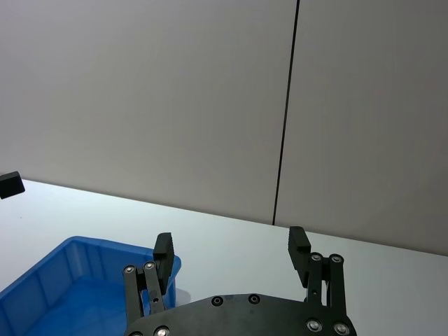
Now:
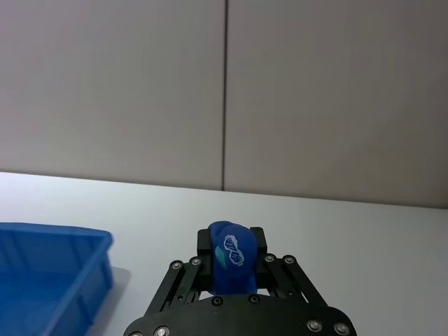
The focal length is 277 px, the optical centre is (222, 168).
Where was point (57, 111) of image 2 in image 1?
[132, 143]
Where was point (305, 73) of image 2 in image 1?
[361, 122]
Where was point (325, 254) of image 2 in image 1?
[376, 300]
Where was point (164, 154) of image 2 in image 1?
[221, 186]
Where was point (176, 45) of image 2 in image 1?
[242, 93]
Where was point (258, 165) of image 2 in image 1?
[309, 204]
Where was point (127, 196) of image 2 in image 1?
[185, 222]
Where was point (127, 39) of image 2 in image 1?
[200, 86]
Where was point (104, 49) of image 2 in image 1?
[179, 94]
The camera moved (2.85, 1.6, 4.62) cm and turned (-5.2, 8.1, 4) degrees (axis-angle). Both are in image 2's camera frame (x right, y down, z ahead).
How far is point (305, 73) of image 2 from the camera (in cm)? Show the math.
In image 1: (361, 122)
Lens distortion: small
Without the rotation = (361, 122) rotated by (5.2, -8.1, -4) degrees = (313, 91)
Disparity in y = 91 − 73 = 18 px
Pixels from centre = 91 − 168 = -77 px
Depth = (focal length × move down − pixels from centre × move ahead) ÷ disparity = (277 × 1.6 − (-77) × 4.62) ÷ 18 = (443.2 − (-355.74)) ÷ 18 = 798.94 ÷ 18 = 44.4 cm
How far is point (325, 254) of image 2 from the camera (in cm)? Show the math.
In image 1: (376, 300)
Lens distortion: small
Without the rotation = (376, 300) rotated by (5.2, -8.1, -4) degrees = (331, 255)
Disparity in x = 331 − 325 = 6 px, too small to triangulate
Depth by eye ≈ 40.4 cm
